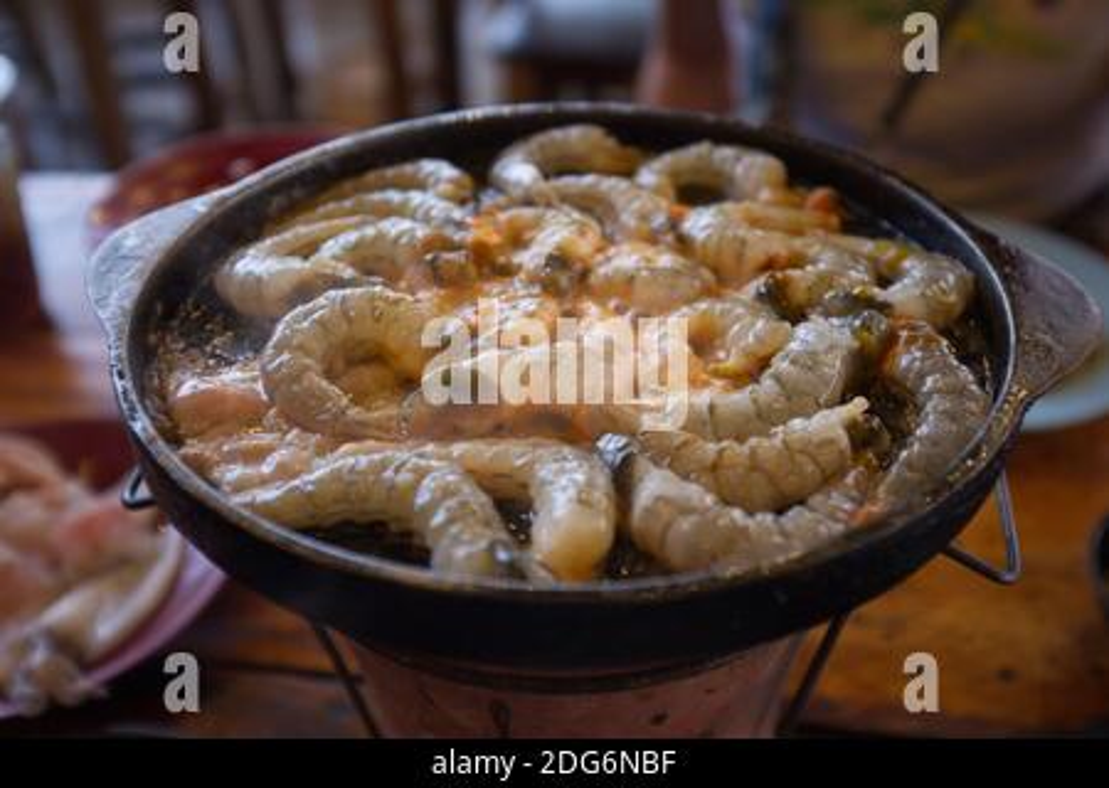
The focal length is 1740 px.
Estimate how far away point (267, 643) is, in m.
0.689
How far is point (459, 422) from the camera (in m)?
0.518
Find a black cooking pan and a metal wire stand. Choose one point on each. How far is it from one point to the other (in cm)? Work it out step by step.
Black cooking pan: pixel (570, 614), depth ≈ 44.7 cm
Metal wire stand: pixel (821, 646), depth ≈ 58.6 cm
Offset across the image ≈ 9.0 cm
Depth offset = 58.6 − 44.7 = 13.9 cm
Straight-line distance = √(offset across the image² + depth offset²) = √(9.0² + 13.9²) = 16.6 cm
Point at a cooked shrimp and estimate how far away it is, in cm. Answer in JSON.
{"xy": [400, 503], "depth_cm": 48.9}
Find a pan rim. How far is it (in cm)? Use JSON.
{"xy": [587, 589], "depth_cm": 44.7}
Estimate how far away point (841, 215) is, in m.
0.624
